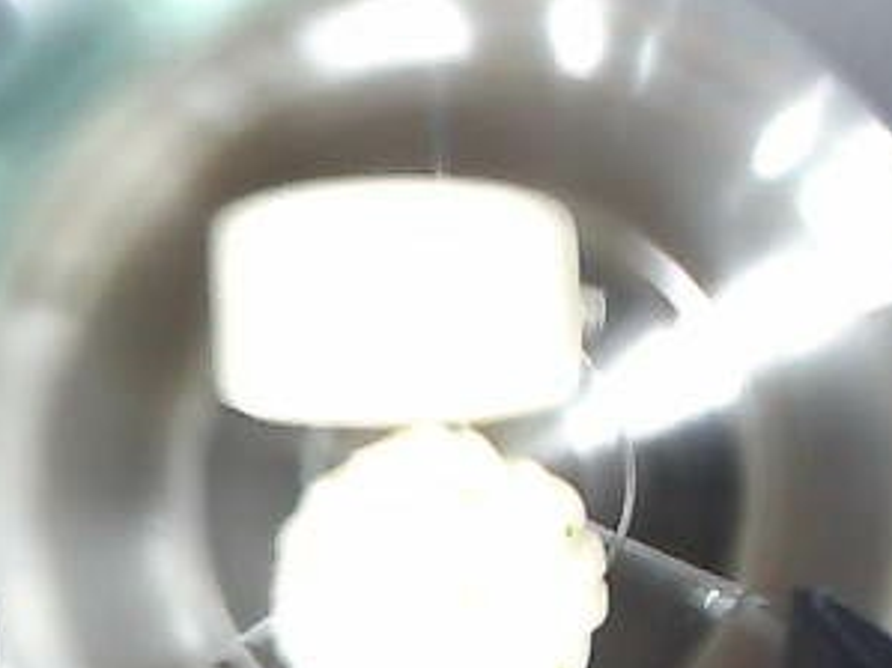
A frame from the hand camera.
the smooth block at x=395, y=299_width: 4 centimeters
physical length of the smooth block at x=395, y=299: 6 centimeters
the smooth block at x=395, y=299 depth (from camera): 21 centimeters
